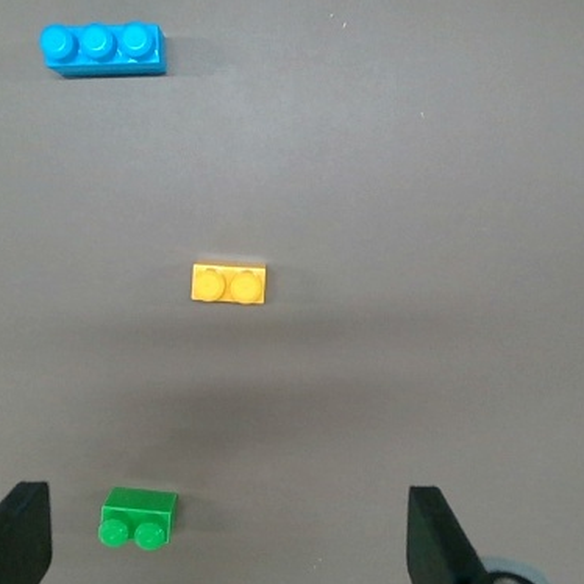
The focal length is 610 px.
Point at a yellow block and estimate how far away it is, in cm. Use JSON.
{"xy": [228, 283], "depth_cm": 52.2}
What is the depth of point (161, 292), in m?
0.559
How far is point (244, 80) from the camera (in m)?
0.536
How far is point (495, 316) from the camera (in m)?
0.566
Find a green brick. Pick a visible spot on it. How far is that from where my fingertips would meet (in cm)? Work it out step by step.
Where the fingertips would meet: at (232, 498), depth ~ 16.4 cm
Green brick: at (139, 517), depth ~ 54.8 cm
Forward = object depth - fingertip depth = 54.8 - 16.4 = 38.4 cm
Right of the fingertips ~ -10.8 cm
Down from the fingertips ~ 16.4 cm
Distance = sqrt(forward**2 + right**2 + down**2) = sqrt(38.4**2 + (-10.8)**2 + 16.4**2) = 43.1 cm
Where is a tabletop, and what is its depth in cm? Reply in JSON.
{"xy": [548, 200], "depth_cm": 55.3}
